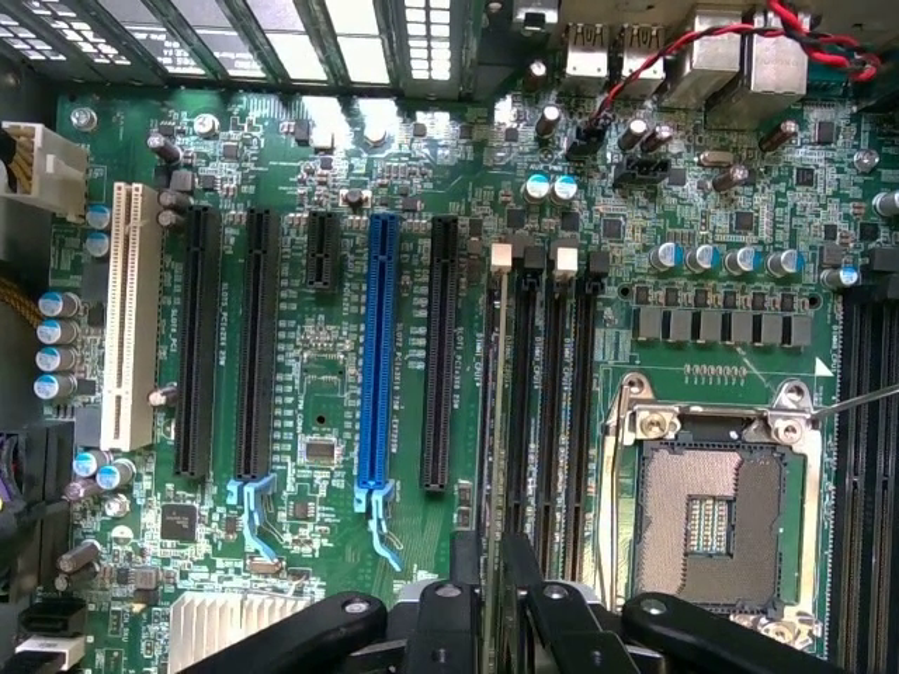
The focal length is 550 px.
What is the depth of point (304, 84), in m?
0.18
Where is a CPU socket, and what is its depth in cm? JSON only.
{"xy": [708, 523], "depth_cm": 19.0}
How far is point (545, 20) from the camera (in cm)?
16.5
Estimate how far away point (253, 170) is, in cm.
19.0
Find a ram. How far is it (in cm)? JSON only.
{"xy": [493, 421], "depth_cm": 18.9}
